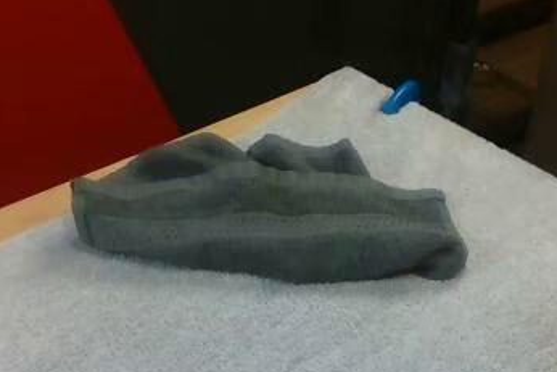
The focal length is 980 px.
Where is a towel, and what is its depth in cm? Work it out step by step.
Location: (290, 211)
Opposite edges: (72, 194), (449, 220)
Span in pixels = √((449 − 72)² + (220 − 194)²) = 378 px
True span ≈ 26.8 cm
Depth = focal length × true span ÷ span in pixels = 980 × 26.8 ÷ 378 = 69.5 cm
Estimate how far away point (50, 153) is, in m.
1.059
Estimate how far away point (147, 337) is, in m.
0.603
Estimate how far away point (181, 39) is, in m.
1.094
